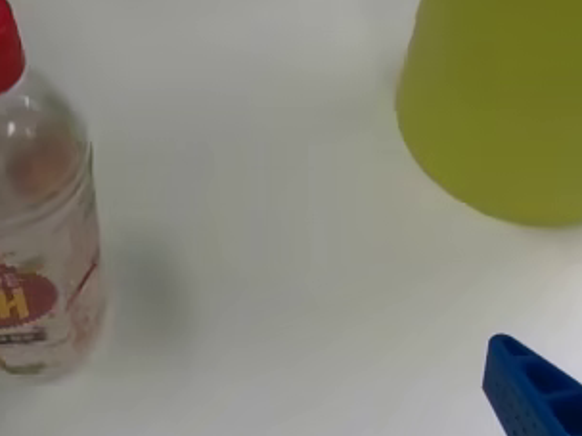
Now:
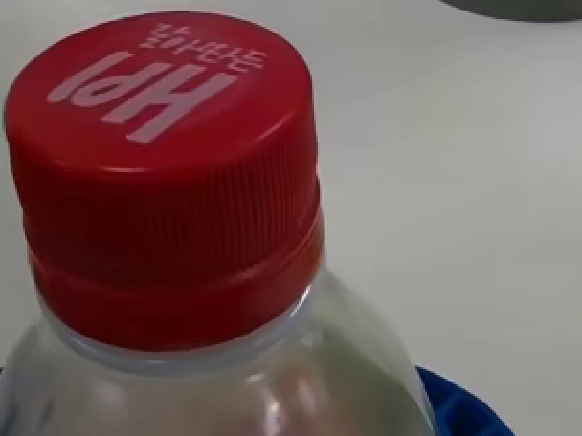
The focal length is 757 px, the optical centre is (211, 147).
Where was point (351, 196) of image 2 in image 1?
[153, 36]
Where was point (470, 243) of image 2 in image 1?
[224, 76]
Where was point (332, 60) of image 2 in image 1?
out of view
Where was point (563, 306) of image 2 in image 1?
[271, 121]
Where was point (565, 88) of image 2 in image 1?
out of view
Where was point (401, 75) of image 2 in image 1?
out of view
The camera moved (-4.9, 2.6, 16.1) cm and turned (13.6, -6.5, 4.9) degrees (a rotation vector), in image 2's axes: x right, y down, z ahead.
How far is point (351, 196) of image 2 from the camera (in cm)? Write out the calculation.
Match in image 1: (153, 36)
Lens distortion: small
Corrected for the turn = (153, 36) rotated by (-13.6, 6.5, -4.9) degrees = (238, 218)
Shift in x = 238 - 351 = -113 px
Pixels from centre = 238 - 211 = 27 px
Depth = (focal length · move right - pixels from centre · move ahead) / shift = (757 · (-4.9) - 27 · 16.1) / (-113) = (-3709.3 - 434.7) / (-113) = -4144 / (-113) = 36.7 cm
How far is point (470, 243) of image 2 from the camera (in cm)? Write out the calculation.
Match in image 1: (224, 76)
Lens distortion: small
Corrected for the turn = (224, 76) rotated by (-13.6, 6.5, -4.9) degrees = (313, 252)
Shift in x = 313 - 470 = -157 px
Pixels from centre = 313 - 211 = 102 px
Depth = (focal length · move right - pixels from centre · move ahead) / shift = (757 · (-4.9) - 102 · 16.1) / (-157) = (-3709.3 - 1642.2) / (-157) = -5351.5 / (-157) = 34.1 cm
